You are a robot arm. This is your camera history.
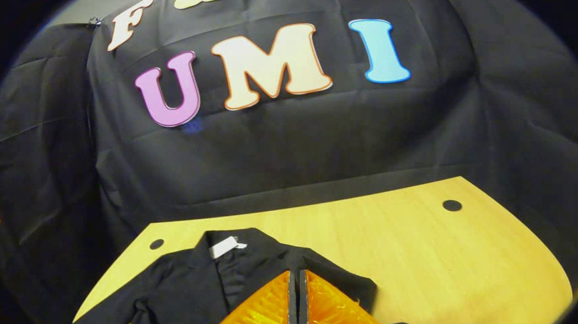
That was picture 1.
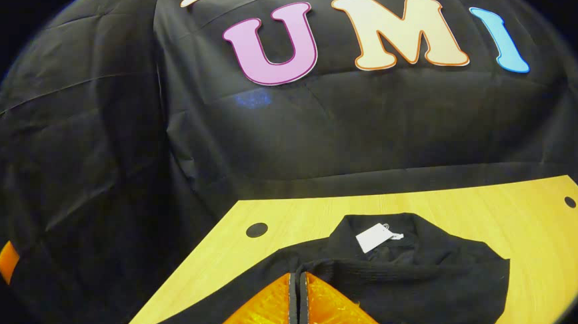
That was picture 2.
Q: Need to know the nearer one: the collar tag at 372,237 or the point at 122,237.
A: Between the collar tag at 372,237 and the point at 122,237, the one closer to the camera is the collar tag at 372,237.
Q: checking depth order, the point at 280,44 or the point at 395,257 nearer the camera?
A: Of the point at 280,44 and the point at 395,257, the shallower in depth is the point at 395,257.
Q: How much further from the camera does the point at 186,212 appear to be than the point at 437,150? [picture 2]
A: The depth gap between the point at 437,150 and the farther point at 186,212 is 196 mm.
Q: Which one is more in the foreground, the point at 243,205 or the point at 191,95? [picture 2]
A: Of the point at 243,205 and the point at 191,95, nearest the camera position is the point at 243,205.
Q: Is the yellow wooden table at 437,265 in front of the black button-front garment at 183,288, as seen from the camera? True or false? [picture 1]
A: true
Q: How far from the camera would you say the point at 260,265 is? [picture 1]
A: Relative to the camera, the point at 260,265 sits at a depth of 362 mm.
